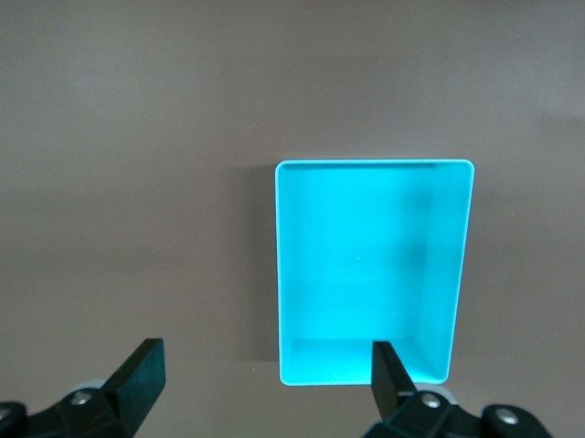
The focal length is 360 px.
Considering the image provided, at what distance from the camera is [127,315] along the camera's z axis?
0.584 meters

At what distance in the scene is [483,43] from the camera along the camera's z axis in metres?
0.481

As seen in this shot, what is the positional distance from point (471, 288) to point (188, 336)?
472 mm

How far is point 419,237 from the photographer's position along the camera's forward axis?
54.9cm

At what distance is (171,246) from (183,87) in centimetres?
24.0

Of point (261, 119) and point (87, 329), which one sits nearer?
point (261, 119)

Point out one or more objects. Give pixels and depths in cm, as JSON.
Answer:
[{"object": "turquoise bin", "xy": [366, 178], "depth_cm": 52.8}]

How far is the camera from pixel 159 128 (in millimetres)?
510

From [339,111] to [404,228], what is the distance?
202 millimetres

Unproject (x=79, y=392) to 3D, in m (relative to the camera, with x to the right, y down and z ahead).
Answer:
(-0.065, 0.052, 0.106)

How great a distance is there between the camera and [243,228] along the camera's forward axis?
54.7 centimetres

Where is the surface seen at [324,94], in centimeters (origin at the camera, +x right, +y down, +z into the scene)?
(4.1, -17.8, 49.8)

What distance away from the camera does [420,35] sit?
1.570 feet

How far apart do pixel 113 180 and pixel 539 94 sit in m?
0.631

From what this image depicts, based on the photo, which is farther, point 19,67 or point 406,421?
point 19,67

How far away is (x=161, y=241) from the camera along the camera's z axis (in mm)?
552

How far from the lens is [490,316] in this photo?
582 mm
